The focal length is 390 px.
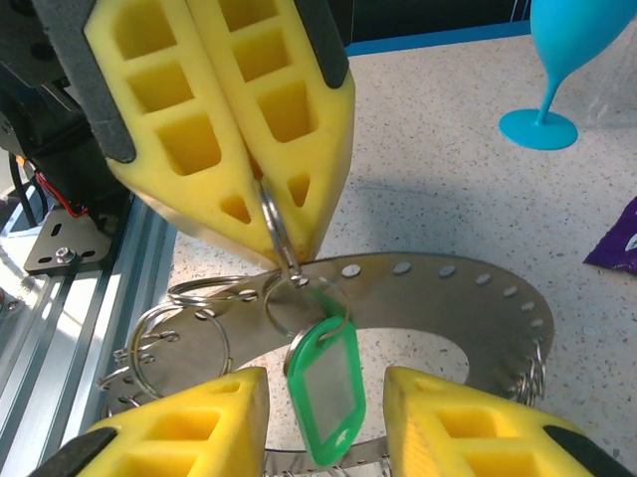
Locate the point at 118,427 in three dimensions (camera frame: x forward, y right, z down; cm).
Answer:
(6.4, -3.4, 3.1)

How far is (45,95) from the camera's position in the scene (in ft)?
0.880

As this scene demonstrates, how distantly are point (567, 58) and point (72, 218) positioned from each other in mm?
450

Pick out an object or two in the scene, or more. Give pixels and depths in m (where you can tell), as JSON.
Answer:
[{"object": "keyring", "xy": [324, 393]}, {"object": "blue goblet", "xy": [571, 40], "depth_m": 0.310}]

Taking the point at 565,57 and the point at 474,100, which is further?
the point at 474,100

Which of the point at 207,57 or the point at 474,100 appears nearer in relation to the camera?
the point at 207,57

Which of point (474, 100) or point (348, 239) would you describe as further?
point (474, 100)

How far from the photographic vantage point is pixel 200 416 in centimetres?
7.1

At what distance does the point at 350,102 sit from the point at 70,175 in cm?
32.0

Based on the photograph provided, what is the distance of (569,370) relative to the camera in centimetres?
23.1

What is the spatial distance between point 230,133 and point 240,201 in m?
0.013

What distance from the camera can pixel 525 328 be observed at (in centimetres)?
10.2

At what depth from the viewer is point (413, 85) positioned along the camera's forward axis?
1.577ft

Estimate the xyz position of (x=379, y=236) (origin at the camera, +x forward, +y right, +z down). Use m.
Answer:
(0.316, 0.048, -0.005)

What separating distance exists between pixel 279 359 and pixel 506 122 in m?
0.339

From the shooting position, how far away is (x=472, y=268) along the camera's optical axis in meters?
0.087

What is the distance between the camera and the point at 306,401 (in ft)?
0.288

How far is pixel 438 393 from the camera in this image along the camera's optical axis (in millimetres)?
75
